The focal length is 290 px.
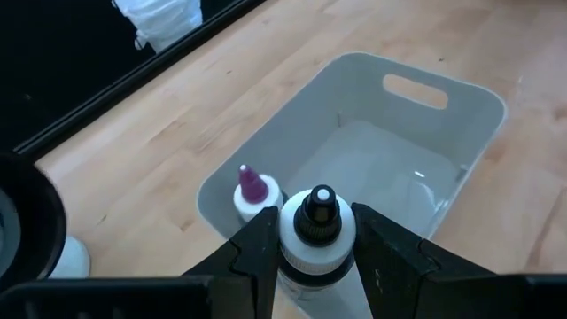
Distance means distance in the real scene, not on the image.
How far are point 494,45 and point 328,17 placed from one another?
0.766 feet

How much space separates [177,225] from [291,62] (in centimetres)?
26.2

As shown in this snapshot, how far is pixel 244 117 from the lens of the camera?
13.87 inches

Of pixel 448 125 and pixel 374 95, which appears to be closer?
pixel 448 125

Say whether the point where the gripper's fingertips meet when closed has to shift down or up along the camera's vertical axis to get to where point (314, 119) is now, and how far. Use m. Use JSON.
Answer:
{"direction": "up", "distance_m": 0.059}

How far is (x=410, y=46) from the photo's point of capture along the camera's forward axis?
1.225ft

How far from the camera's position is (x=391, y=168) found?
0.887ft

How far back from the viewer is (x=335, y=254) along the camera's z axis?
90 mm

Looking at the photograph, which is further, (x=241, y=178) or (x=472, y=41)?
(x=472, y=41)

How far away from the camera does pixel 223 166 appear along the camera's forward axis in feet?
0.670

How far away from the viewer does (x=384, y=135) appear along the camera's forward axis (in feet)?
0.949

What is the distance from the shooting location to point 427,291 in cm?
5.8

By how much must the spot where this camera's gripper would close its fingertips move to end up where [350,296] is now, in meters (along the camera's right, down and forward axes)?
(0.038, 0.079, 0.101)

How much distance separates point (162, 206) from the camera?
29.6 cm

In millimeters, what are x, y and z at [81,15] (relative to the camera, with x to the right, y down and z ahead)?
(-1127, -810, 1563)

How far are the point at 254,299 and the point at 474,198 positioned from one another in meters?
0.242

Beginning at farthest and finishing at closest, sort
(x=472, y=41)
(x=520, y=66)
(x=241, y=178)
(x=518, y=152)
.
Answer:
(x=472, y=41)
(x=520, y=66)
(x=518, y=152)
(x=241, y=178)

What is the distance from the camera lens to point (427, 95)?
0.317m

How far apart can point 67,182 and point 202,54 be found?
0.264 m

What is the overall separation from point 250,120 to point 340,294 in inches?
8.56

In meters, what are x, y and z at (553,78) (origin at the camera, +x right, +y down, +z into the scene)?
(0.281, -0.088, 0.299)

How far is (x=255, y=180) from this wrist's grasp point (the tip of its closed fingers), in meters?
0.054

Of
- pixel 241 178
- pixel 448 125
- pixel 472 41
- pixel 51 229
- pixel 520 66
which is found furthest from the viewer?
pixel 472 41

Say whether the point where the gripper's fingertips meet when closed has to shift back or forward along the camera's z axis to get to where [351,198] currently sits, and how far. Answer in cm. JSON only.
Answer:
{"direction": "forward", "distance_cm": 15.0}

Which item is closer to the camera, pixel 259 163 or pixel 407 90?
pixel 259 163

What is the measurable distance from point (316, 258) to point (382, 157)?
211 millimetres

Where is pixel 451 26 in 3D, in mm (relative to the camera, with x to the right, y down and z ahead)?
(223, -184, 382)
